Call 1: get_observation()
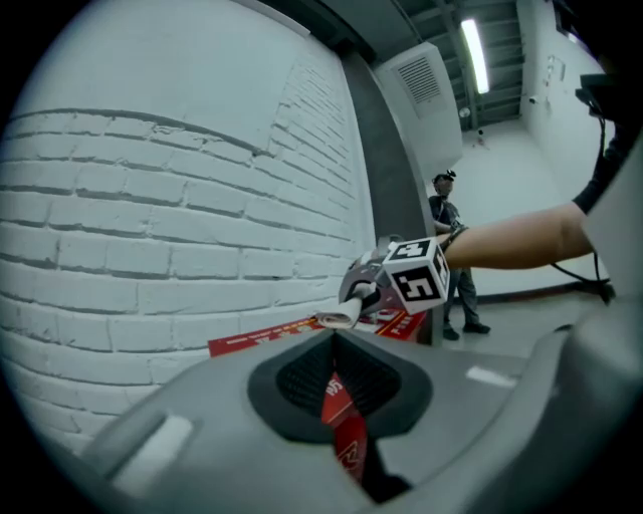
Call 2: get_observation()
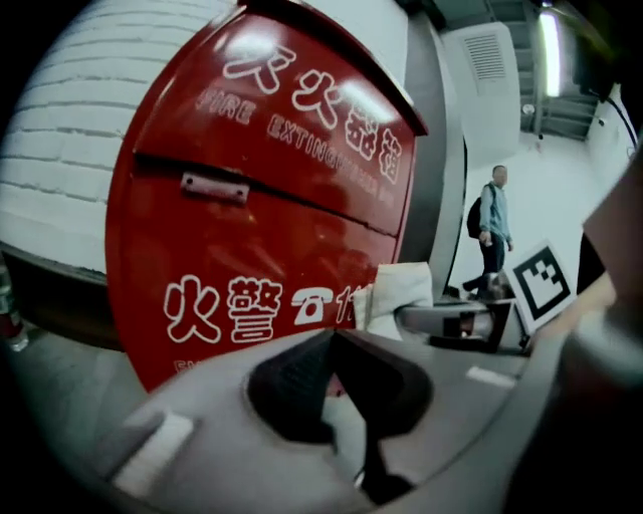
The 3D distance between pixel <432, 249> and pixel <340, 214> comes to 35.2 cm.
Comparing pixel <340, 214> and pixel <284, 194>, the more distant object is pixel <340, 214>.
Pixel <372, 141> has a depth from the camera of 15.1 cm.
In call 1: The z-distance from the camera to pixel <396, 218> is 55.8 cm.
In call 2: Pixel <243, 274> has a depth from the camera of 10.5 cm.
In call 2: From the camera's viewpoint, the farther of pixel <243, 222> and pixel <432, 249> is pixel <432, 249>.
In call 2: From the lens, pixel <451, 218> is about 45.4 cm away.
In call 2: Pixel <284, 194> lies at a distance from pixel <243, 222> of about 3.8 cm.
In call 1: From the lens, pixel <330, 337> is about 9.9 cm away.
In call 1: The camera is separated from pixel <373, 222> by 62.6 cm.
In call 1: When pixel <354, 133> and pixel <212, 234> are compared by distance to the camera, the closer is pixel <212, 234>.
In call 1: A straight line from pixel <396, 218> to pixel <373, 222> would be 10.1 cm long.
